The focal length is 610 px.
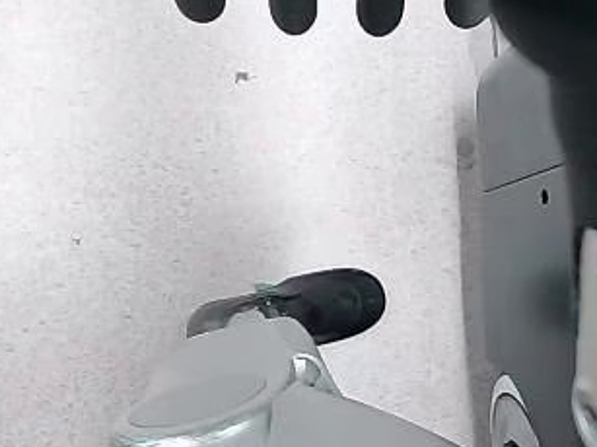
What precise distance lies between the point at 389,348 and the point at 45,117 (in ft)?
1.36

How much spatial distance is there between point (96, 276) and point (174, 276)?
0.07 m

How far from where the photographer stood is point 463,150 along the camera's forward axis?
0.63 metres

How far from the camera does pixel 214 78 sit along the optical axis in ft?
2.08

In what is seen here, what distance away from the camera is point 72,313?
2.047 feet

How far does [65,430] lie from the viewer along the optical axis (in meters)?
0.62

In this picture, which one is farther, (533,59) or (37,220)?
(37,220)

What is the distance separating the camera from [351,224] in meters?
0.62

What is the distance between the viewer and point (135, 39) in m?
0.64

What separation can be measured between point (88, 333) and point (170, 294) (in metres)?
0.09

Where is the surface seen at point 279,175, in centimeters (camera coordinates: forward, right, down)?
(62.7, -1.9, -4.9)

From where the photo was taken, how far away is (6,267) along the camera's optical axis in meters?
0.63

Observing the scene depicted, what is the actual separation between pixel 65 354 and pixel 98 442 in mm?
90

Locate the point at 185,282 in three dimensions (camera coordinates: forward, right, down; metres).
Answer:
(0.623, -0.111, 0.059)

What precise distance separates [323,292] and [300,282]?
2.1cm

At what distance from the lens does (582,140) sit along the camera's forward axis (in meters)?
0.07

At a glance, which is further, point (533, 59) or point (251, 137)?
point (251, 137)

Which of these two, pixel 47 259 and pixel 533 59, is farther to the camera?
pixel 47 259

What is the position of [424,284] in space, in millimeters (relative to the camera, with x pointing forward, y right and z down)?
(618, 130, 63)

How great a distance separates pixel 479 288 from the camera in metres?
0.62

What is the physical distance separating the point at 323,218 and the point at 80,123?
0.26m
